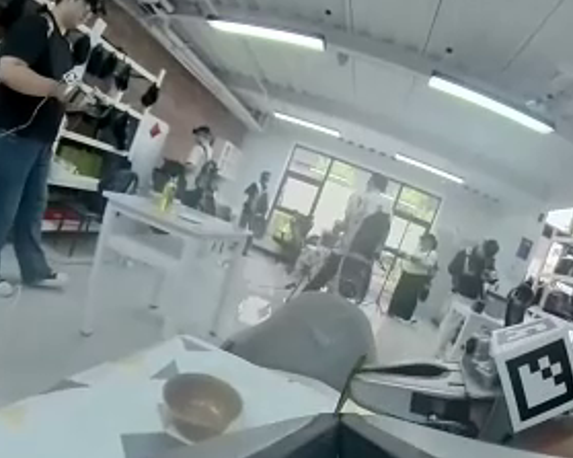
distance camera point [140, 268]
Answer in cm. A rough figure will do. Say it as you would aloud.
three hundred seven centimetres
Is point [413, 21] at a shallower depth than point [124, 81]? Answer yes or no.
yes
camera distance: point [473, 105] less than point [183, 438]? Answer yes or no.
no
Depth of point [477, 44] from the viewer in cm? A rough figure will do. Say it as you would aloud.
two hundred thirteen centimetres
